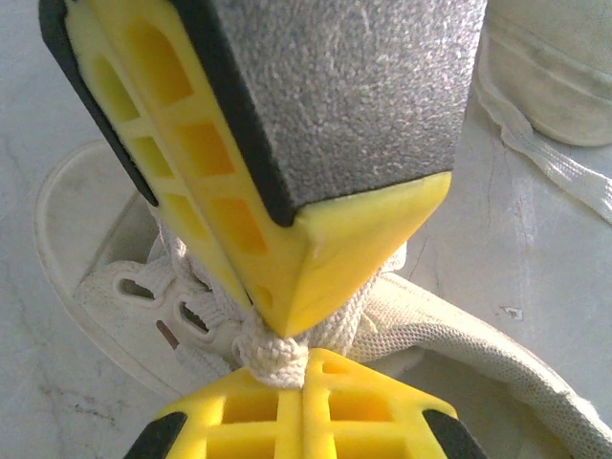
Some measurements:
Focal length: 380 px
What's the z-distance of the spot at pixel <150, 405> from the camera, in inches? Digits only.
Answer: 7.0
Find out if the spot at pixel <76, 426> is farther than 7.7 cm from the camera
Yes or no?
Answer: Yes.
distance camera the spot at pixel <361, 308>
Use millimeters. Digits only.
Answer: 91
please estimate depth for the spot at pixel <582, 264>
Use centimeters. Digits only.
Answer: 18.4
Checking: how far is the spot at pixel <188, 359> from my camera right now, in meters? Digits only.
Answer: 0.126
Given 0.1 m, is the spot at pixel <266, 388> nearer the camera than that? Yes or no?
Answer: Yes.
